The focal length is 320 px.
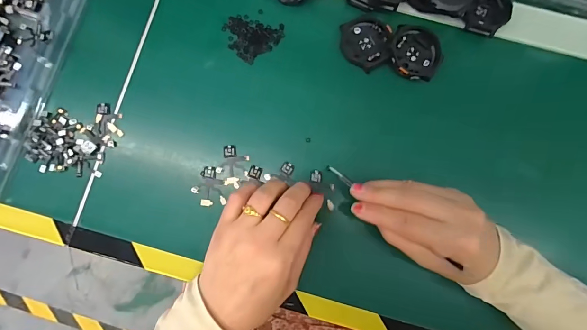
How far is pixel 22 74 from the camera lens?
0.287 metres

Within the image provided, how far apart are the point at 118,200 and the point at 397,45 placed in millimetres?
296

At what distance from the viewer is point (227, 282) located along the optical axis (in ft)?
0.803

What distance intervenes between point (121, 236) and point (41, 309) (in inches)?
38.96

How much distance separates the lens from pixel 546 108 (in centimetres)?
73.4

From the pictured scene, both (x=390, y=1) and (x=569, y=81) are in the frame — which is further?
(x=569, y=81)

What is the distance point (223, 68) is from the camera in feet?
1.006

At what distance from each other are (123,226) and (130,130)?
8.8 centimetres

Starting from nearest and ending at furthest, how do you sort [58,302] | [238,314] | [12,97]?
[238,314] → [12,97] → [58,302]

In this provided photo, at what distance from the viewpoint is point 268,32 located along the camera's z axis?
1.018 ft

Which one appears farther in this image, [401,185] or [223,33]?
[223,33]

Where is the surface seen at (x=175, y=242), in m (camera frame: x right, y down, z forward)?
(-0.105, 0.068, 0.290)

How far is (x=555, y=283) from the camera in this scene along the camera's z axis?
9.70 inches

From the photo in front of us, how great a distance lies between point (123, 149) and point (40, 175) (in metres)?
0.077

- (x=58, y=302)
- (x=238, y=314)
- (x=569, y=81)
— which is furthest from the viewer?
(x=58, y=302)

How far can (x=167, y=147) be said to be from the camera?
0.299 meters

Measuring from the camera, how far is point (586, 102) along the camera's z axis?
661 millimetres

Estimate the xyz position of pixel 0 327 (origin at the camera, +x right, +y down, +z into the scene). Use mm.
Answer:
(-881, 487, 998)

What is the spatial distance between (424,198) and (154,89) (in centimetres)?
25.6

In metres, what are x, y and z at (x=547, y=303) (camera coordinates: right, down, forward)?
(0.191, 0.104, 0.245)

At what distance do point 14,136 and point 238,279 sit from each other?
0.790ft

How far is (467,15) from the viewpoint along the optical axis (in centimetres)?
30.0

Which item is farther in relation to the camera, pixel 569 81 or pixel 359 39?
pixel 569 81
